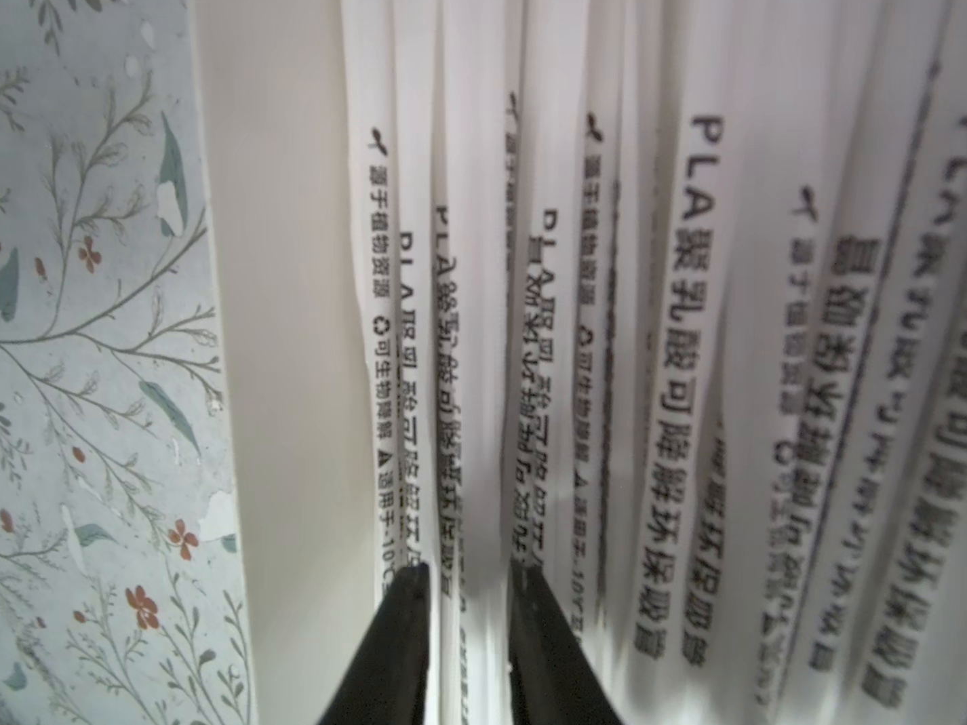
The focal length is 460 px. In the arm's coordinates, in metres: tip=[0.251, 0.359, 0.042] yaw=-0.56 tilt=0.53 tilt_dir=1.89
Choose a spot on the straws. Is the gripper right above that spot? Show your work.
Straws: pixel (687, 289)
Where the gripper would land: (493, 557)
Gap right in the image ≈ 0.038 m
Gap up in the image ≈ 0.060 m
Image right, in the arm's axes = (cos(yaw), sin(yaw)) = (cos(-0.56), sin(-0.56)) = (0.847, -0.531)
Image up, in the arm's axes = (-sin(yaw), cos(yaw)) = (0.531, 0.847)
Move = gap right × image right + gap up × image up = 0.038 × (0.847, -0.531) + 0.060 × (0.531, 0.847) = (0.064, 0.031) m
Target = tip + move = (0.251, 0.359) + (0.064, 0.031) = (0.315, 0.390) m
Length of the move = √(0.064² + 0.031²) = 0.071 m
Lined up (within 0.02 m)? 0.071 ≥ 0.02, so no
